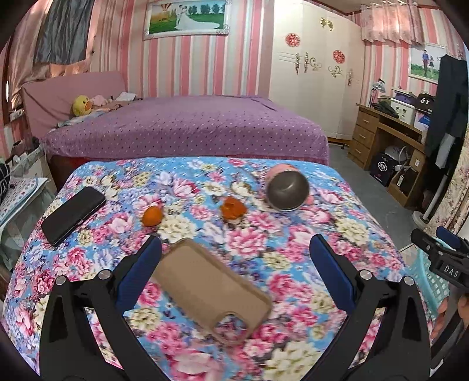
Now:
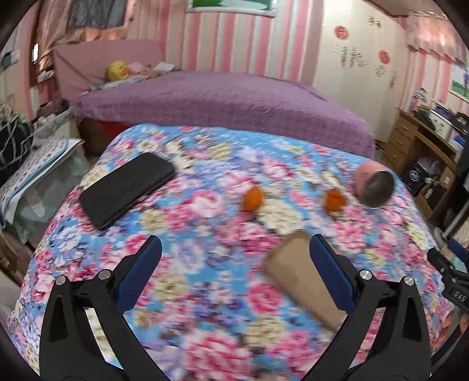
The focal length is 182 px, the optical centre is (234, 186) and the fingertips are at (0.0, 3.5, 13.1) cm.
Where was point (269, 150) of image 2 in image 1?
[182, 171]
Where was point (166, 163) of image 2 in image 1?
[100, 194]
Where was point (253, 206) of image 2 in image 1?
[151, 221]
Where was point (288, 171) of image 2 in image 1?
[195, 187]
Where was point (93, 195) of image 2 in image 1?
[50, 222]
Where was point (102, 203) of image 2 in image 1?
[55, 227]
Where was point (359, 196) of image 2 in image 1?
[267, 201]
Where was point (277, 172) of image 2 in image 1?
[184, 190]
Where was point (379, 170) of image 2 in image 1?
[279, 172]
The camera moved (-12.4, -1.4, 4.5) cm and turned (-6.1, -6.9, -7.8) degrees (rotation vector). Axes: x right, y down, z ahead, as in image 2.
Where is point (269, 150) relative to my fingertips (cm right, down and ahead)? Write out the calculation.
Same point in image 1: (182, 171)
Lens distortion: small
With the camera's turn undone = (182, 171) rotated by (6.1, 6.9, 7.8) degrees = (208, 147)
Parallax in x = 208 - 269 = -61 px
Pixels from centre = 208 - 234 = -26 px
Depth = (focal length * move right - pixels from centre * move ahead) / parallax = (182 * (-12.4) - (-26) * 4.5) / (-61) = (-2256.8 - (-117)) / (-61) = -2139.8 / (-61) = 35.1 cm
Right of the camera: about 7.0 cm
Down from the camera: about -7.2 cm
Offset = (right, down, depth) - fingertips = (7.0, -7.2, 35.1) - (0.0, 3.5, 13.1) = (7.0, -10.7, 22.0) cm
Is that point where the fingertips would close? no
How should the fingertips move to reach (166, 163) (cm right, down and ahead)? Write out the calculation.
Same point in image 1: (100, 194)
Lens distortion: too large to triangulate
Depth by eye: about 27.0 cm
Right of the camera: about -10.7 cm
Down from the camera: about -3.6 cm
Offset = (right, down, depth) - fingertips = (-10.7, -3.6, 27.0) - (0.0, 3.5, 13.1) = (-10.7, -7.1, 13.9) cm
Is that point where the fingertips would close? no
